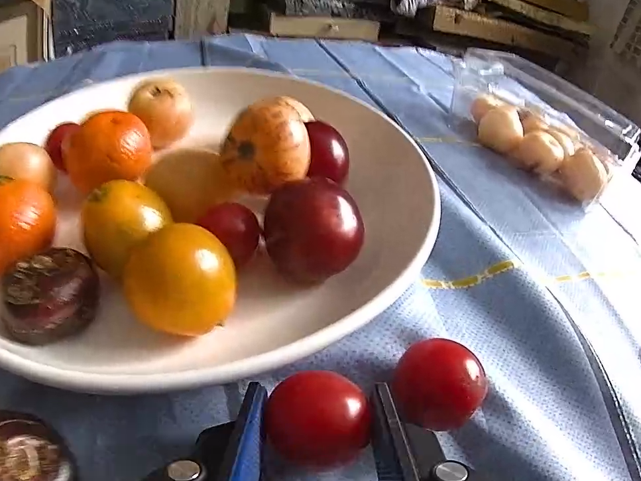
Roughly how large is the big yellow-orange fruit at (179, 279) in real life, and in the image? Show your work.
Physical size ≈ 3.7 cm
Opposite edges: (152, 234), (209, 330)
Size in pixels = √((209 − 152)² + (330 − 234)²) = 112 px
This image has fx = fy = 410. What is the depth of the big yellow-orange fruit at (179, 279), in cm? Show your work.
Depth = focal length × physical size / size in pixels = 410 × 3.7 / 112 = 13.5 cm
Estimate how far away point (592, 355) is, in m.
0.176
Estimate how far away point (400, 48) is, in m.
0.540
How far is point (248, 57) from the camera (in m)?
0.393
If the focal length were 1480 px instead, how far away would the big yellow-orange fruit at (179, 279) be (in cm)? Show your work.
Depth = focal length × physical size / size in pixels = 1480 × 3.7 / 112 = 48.9 cm
